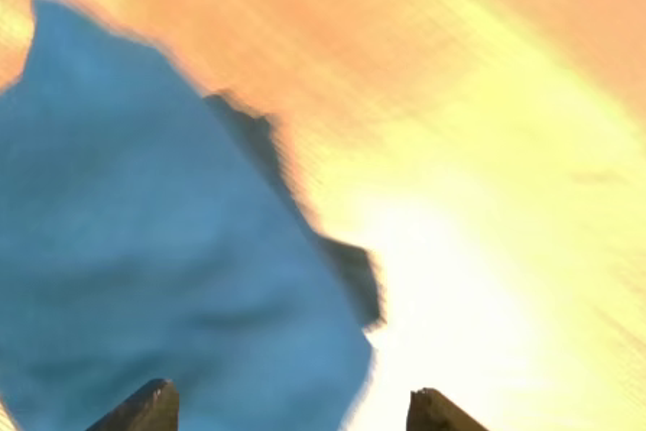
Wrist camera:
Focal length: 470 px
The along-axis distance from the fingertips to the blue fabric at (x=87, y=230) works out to 0.225 m.
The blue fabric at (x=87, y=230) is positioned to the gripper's left.
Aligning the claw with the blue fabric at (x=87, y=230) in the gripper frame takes 0.146 m left and 0.067 m down.
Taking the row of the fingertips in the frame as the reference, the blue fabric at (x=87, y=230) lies above it.
